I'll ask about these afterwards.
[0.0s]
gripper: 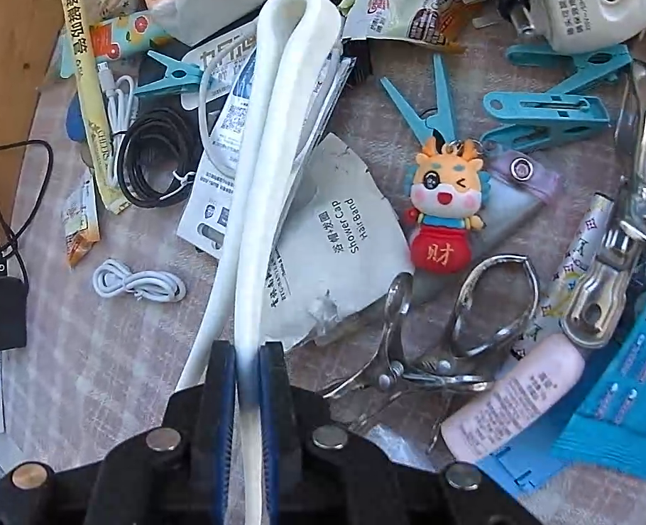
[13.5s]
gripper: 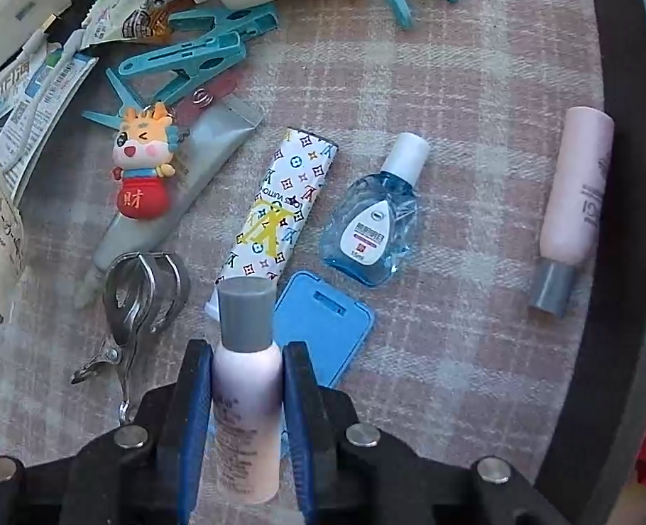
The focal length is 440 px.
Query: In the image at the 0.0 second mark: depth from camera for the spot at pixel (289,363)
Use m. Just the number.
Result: 0.192
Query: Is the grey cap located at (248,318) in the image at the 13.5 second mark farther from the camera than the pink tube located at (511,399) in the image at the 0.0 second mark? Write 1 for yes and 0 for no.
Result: 0
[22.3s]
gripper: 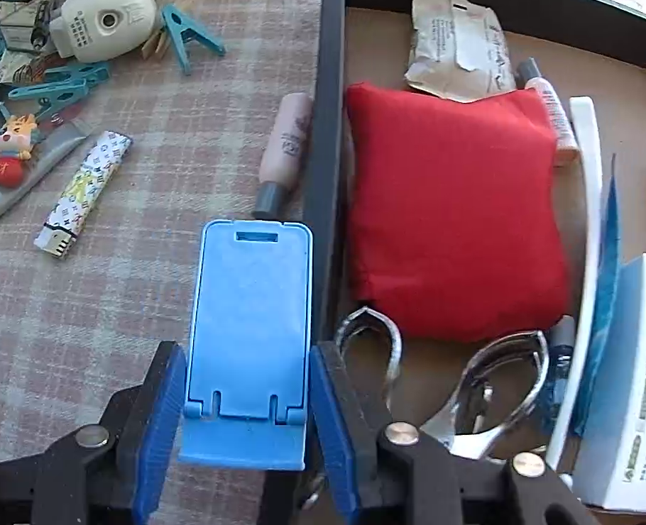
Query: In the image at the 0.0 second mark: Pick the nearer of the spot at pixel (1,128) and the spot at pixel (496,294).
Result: spot at pixel (496,294)
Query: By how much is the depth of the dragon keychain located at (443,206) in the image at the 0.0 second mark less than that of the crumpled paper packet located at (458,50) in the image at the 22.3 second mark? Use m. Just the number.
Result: 0.073
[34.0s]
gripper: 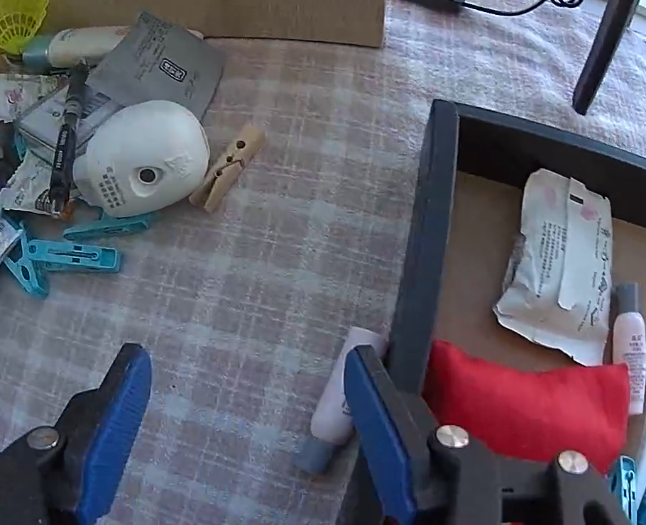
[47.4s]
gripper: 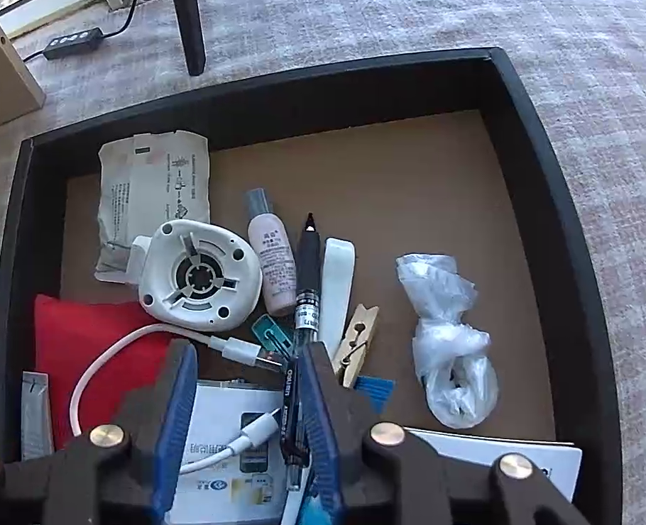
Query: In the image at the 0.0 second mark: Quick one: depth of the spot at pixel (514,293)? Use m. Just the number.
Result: 0.151
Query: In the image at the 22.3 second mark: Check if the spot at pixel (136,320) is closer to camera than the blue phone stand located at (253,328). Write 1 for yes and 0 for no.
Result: 0
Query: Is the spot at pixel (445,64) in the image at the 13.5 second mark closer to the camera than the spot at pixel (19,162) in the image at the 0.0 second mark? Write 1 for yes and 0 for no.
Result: 1
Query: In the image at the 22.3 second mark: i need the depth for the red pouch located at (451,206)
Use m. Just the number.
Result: 0.166
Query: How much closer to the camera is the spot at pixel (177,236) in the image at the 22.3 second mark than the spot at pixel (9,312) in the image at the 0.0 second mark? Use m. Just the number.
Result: 0.084
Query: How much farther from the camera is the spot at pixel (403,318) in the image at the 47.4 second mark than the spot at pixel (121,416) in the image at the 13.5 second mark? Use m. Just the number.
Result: 0.044
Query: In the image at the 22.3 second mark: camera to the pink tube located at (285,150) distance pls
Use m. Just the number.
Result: 0.200
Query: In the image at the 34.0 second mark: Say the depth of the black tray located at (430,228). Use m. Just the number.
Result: 0.173
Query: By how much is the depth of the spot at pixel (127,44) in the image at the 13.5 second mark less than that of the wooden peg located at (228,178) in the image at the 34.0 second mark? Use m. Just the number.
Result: 0.042
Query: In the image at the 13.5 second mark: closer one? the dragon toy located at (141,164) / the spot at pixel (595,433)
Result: spot at pixel (595,433)
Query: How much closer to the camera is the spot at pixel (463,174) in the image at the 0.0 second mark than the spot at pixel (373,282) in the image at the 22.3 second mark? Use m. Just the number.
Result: 0.028
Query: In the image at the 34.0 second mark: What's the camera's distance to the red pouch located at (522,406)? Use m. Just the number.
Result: 0.152
